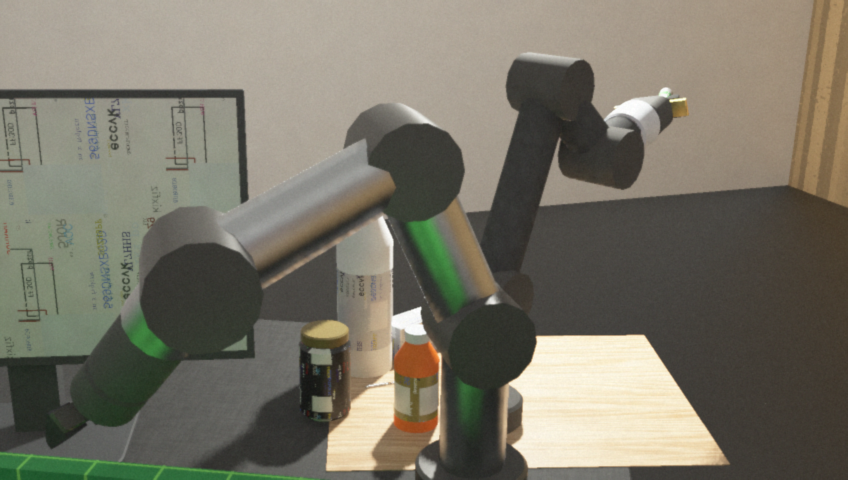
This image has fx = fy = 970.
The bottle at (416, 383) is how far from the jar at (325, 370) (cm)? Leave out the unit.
11
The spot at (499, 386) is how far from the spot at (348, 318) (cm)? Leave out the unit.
37
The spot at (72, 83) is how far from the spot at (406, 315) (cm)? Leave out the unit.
273
